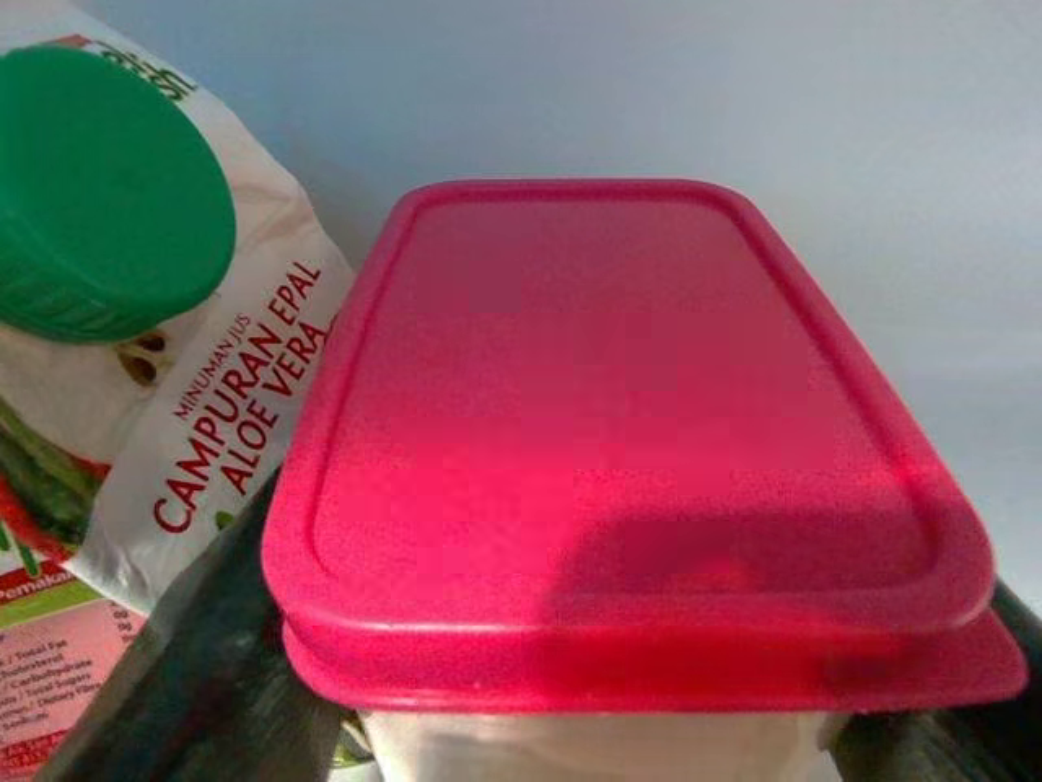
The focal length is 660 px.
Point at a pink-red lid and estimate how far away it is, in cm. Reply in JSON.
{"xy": [626, 434], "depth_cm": 6.2}
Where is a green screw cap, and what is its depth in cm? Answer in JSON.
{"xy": [106, 196], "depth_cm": 6.9}
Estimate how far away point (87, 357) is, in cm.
7.1
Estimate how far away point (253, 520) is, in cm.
6.3
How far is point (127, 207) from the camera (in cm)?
7.0
